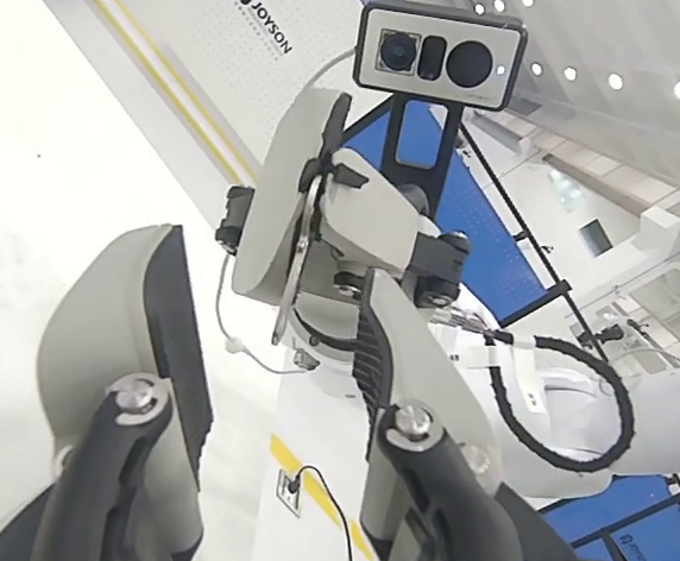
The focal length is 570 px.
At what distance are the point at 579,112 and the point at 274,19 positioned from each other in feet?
16.89

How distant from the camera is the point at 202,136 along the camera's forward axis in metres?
3.02

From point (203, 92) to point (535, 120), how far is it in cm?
514.0

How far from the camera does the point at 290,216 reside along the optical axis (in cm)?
14.9

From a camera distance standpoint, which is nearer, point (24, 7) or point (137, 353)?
point (137, 353)

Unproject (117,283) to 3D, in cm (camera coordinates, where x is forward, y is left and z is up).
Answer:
(9.6, 3.9, 0.0)

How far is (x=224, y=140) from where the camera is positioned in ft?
10.02

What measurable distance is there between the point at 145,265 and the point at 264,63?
9.726 ft

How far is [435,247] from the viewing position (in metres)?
0.19

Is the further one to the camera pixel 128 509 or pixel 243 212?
pixel 243 212

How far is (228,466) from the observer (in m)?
0.44

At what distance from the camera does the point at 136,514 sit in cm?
7.4

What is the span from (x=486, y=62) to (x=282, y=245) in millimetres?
134

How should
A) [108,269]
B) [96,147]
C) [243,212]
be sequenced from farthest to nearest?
1. [96,147]
2. [243,212]
3. [108,269]

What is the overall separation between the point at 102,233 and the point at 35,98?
13.4 centimetres

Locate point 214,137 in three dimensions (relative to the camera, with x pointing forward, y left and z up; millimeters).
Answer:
(3037, 677, 775)

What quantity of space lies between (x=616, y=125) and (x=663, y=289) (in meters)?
1.90

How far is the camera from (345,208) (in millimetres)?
151

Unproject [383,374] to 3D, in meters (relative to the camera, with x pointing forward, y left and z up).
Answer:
(0.108, -0.008, -0.018)

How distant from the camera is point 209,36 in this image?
9.124 feet

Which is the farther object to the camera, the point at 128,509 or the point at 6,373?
the point at 6,373

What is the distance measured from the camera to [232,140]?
3.05 m

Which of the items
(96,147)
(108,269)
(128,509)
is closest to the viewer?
(128,509)
